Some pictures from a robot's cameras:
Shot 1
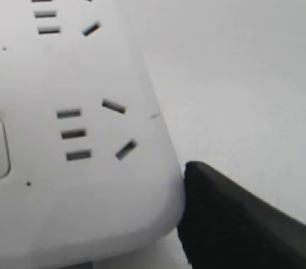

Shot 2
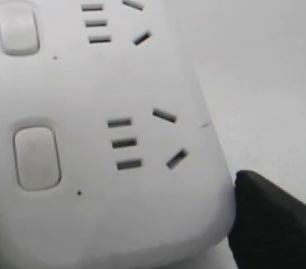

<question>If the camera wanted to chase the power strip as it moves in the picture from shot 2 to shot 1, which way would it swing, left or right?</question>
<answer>Left.</answer>
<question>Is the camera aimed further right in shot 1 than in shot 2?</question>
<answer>Yes.</answer>
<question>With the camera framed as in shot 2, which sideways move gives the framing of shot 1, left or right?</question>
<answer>Right.</answer>
